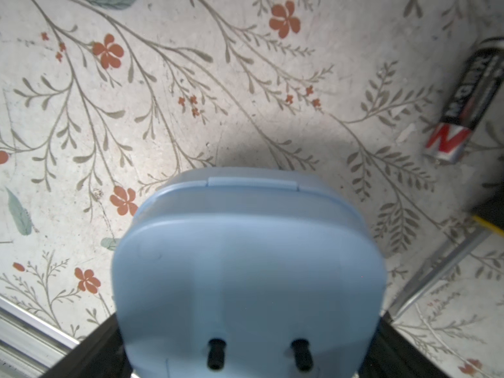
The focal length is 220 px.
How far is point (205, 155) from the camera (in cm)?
11.9
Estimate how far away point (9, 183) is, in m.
0.133
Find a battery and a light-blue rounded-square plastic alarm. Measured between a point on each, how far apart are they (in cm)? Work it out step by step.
Battery: pixel (488, 63), depth: about 8.7 cm
Light-blue rounded-square plastic alarm: pixel (262, 334), depth: about 7.5 cm
Offset across the image: about 13.1 cm
Depth offset = 8.7 - 7.5 = 1.2 cm
Straight-line distance = sqrt(offset across the image^2 + depth offset^2) = sqrt(13.1^2 + 1.2^2) = 13.2 cm
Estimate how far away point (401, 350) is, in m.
0.066
